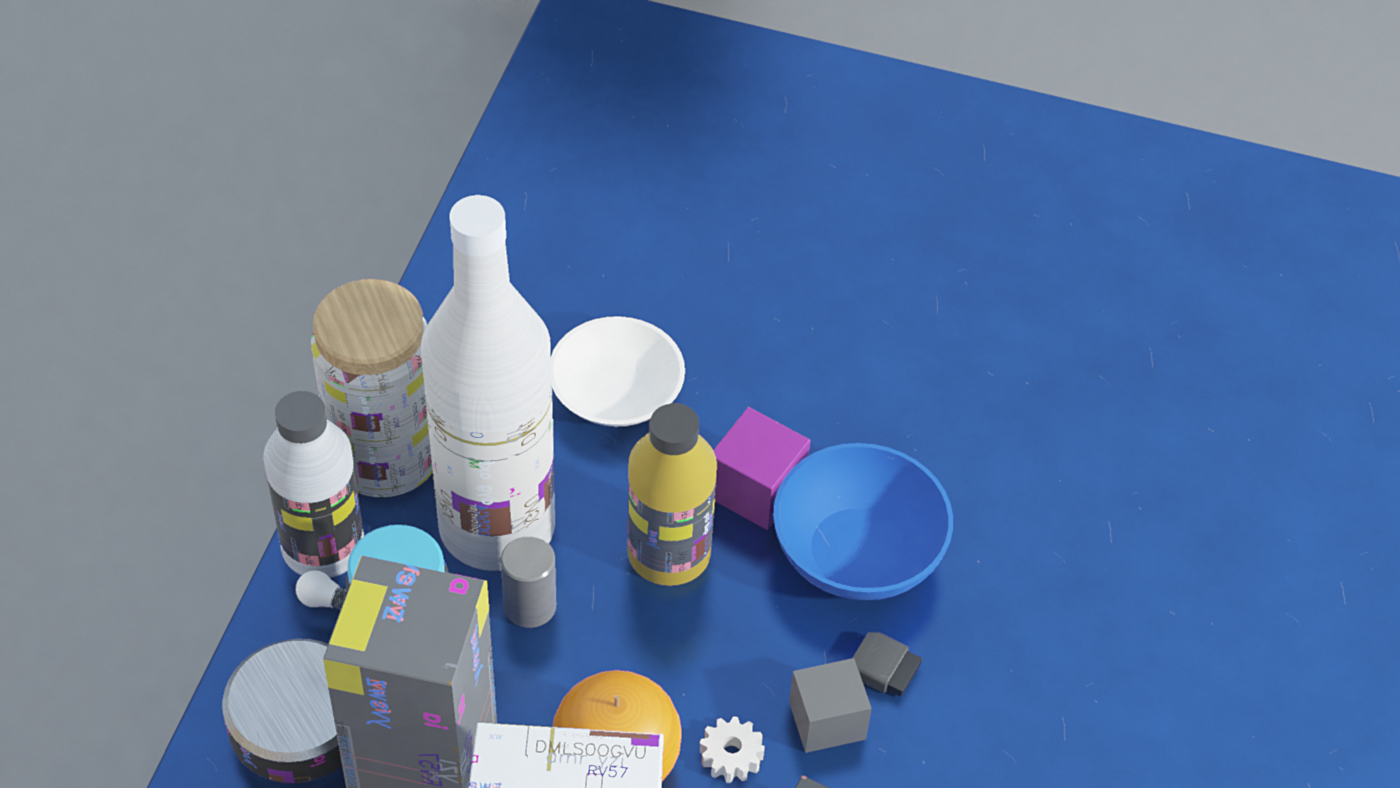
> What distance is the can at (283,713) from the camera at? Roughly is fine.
around 1.4 meters
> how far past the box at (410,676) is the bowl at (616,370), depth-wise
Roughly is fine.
around 0.4 meters
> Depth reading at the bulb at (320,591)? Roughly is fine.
around 1.5 meters
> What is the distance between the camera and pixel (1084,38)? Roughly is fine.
around 2.7 meters
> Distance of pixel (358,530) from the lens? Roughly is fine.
around 1.5 meters
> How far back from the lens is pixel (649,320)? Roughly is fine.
around 1.6 meters
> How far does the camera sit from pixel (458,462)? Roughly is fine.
around 1.4 meters
